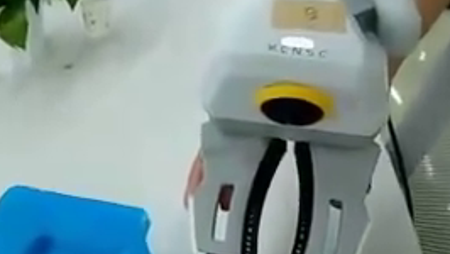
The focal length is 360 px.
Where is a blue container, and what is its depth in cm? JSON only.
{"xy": [46, 249], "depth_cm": 23.0}
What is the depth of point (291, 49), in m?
0.119
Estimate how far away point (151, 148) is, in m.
0.363
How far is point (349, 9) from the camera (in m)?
0.129
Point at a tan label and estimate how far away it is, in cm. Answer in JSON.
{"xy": [291, 14], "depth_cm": 12.5}
